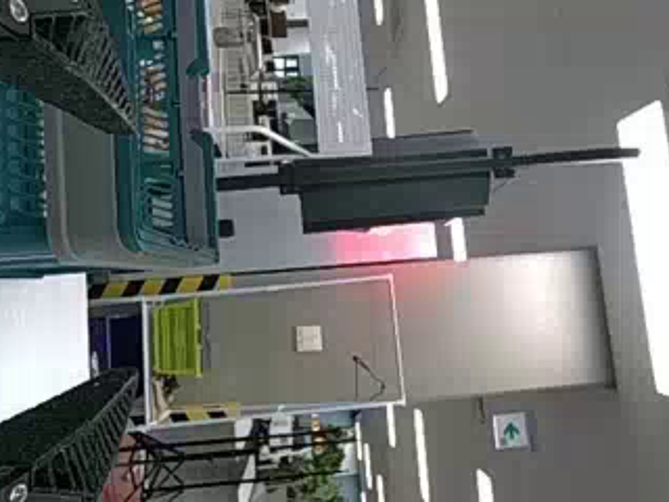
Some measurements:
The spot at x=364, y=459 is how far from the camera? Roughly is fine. approximately 643 cm
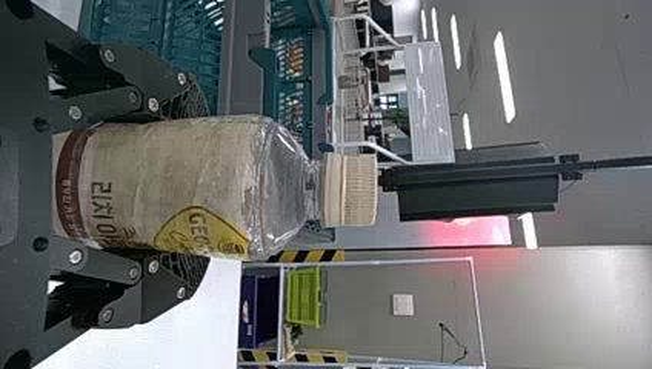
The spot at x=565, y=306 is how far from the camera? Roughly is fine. approximately 193 cm
